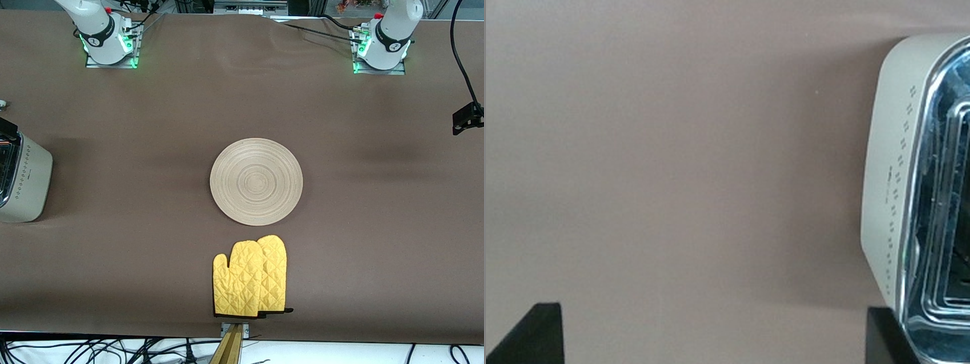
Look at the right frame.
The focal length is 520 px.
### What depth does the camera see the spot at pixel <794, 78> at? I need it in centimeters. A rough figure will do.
about 51 centimeters

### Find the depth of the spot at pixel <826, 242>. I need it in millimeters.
about 559 millimeters

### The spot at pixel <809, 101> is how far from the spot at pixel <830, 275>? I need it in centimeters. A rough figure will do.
about 19 centimeters

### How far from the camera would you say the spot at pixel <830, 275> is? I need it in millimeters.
about 569 millimeters

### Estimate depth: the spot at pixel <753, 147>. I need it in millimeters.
about 536 millimeters

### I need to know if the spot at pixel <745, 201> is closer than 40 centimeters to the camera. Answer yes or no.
no

